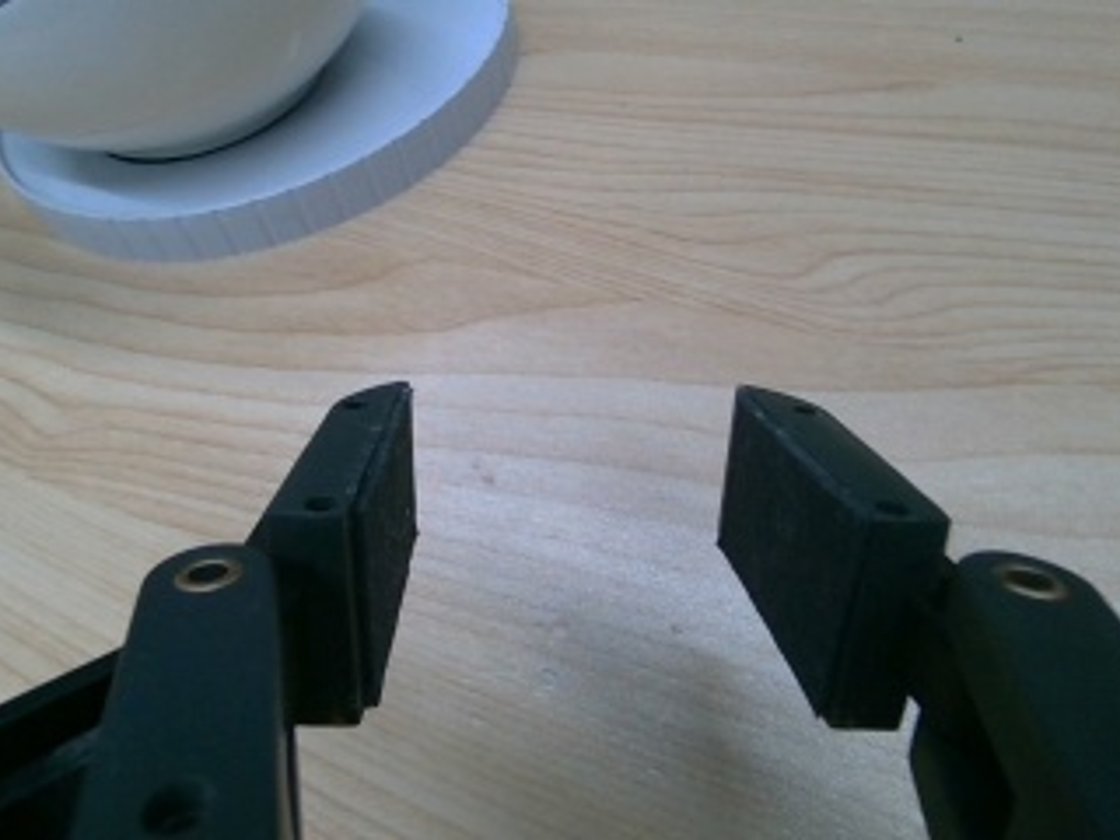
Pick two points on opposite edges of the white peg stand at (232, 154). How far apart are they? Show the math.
Actual size ~ 14.0 cm
Edges: (48, 218), (514, 57)
Size in the image = sqrt((514 - 48)**2 + (218 - 57)**2) = 493 px
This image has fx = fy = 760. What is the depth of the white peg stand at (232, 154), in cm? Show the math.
Depth = focal length * actual size / size in the image = 760 * 14.0 / 493 = 21.6 cm
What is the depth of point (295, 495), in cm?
7.7
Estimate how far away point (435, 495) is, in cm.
15.3
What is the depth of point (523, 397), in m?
0.164
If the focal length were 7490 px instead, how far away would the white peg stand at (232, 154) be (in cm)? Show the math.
Depth = focal length * actual size / size in the image = 7490 * 14.0 / 493 = 212.7 cm
